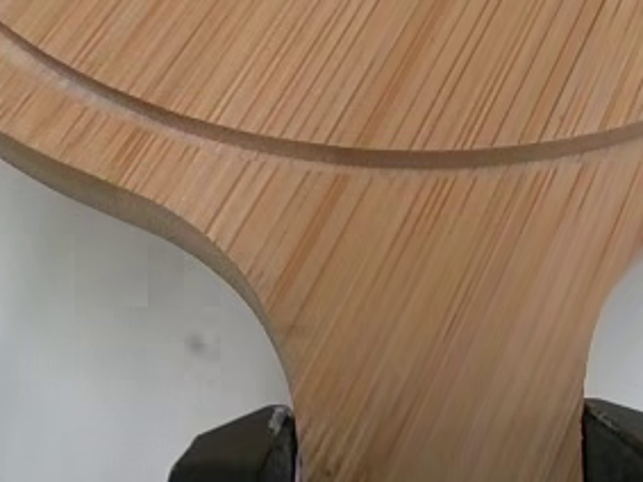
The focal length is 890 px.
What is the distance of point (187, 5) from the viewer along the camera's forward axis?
0.122 metres

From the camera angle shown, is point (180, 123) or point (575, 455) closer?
point (575, 455)

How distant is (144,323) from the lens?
0.176 m

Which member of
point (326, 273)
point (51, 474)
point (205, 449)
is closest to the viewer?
point (205, 449)

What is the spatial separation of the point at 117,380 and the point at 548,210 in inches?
3.81

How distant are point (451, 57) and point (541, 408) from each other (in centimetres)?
4.7

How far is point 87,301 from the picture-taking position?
0.178 m

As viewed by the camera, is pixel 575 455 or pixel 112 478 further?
pixel 112 478

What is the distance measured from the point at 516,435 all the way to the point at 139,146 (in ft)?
0.186

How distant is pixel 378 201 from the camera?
0.106 m

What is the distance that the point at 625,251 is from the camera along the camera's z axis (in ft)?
0.336

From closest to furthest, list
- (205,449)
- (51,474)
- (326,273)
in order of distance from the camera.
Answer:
(205,449) < (326,273) < (51,474)

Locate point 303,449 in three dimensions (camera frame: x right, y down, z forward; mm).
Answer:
(-2, 21, 90)

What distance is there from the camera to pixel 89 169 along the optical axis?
111mm

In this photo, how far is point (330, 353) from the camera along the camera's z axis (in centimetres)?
9.6

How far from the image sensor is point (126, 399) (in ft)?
0.549

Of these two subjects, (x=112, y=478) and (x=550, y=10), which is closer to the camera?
(x=550, y=10)

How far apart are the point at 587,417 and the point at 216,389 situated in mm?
93

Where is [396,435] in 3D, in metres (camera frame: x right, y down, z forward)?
(0.008, 0.020, 0.091)

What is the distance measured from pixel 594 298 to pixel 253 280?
0.126 feet

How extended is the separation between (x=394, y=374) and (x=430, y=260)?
15 mm

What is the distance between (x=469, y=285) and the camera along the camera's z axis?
0.100m

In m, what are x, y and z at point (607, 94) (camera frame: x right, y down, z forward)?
(0.036, -0.018, 0.112)
